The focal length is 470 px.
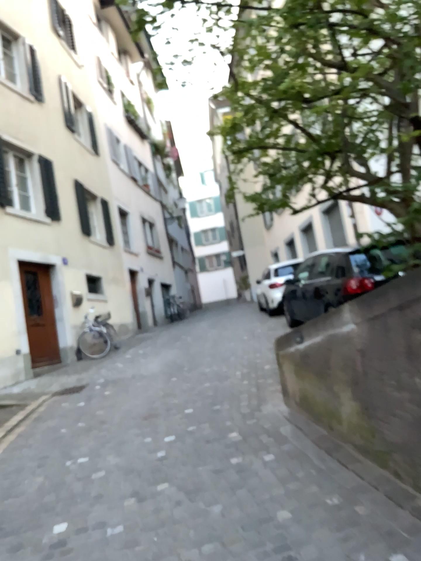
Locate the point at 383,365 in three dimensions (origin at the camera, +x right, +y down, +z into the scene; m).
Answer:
(1.04, 0.55, 2.83)

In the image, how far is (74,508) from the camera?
127 inches

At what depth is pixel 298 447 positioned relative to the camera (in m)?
3.50

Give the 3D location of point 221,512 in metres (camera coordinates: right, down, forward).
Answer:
(0.07, 1.41, 2.80)

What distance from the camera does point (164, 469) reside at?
354 centimetres

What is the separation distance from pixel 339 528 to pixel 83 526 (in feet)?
5.17

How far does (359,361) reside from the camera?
3.10 metres

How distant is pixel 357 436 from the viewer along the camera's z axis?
317 centimetres

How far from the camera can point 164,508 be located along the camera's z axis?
9.77 ft

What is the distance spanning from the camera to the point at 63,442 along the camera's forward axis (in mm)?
4613

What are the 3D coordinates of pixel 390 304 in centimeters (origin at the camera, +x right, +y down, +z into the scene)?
(107, 18, 281)

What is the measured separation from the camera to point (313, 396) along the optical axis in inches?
150

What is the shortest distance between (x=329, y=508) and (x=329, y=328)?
4.10ft

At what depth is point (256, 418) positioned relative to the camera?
4199 mm
